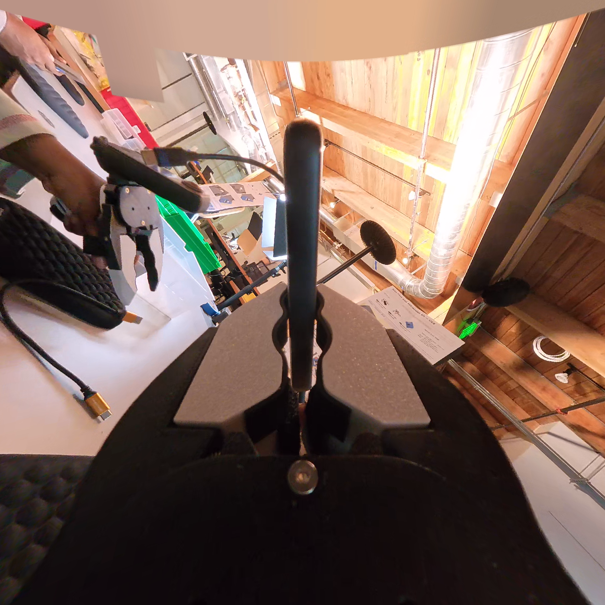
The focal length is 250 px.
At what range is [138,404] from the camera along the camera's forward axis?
0.07 m

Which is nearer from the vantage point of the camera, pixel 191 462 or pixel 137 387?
pixel 191 462

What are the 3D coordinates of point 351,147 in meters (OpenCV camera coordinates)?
(0.800, -2.530, 4.146)

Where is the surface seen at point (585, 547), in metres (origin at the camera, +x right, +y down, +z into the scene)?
(3.442, 2.979, 3.082)

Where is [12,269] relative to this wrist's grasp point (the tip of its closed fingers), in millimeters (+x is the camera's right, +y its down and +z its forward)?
(-288, -24, 107)

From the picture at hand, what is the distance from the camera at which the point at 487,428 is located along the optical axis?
0.208 feet

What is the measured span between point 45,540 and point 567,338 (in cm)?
376.2

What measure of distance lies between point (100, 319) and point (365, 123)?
12.983 ft

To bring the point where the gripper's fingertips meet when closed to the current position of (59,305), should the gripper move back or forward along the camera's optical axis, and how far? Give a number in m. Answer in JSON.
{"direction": "forward", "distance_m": 0.145}

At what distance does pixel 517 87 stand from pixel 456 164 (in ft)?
1.59

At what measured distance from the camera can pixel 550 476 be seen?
137.23 inches

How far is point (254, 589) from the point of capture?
0.04 metres

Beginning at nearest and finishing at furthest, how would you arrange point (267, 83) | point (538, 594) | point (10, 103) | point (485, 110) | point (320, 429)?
point (538, 594) < point (320, 429) < point (10, 103) < point (485, 110) < point (267, 83)

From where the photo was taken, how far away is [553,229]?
2.35 m

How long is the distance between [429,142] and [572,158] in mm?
1433

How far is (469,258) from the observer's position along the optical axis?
10.915 ft

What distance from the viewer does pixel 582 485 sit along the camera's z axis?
127.18 inches

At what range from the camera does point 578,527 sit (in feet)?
10.44

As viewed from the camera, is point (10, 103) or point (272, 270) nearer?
point (10, 103)

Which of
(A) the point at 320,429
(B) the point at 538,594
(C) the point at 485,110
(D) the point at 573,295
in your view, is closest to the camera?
(B) the point at 538,594

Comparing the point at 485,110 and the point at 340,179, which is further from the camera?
the point at 340,179

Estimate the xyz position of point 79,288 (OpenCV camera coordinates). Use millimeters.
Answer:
(-273, -17, 311)

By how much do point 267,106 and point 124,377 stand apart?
5.49 metres

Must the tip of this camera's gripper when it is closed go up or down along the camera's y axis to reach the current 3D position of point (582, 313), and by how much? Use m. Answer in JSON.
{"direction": "down", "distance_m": 0.118}

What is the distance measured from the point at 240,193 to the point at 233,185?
0.10 meters

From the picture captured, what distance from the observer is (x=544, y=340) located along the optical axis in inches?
117.23

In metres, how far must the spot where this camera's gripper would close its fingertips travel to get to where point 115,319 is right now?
0.33
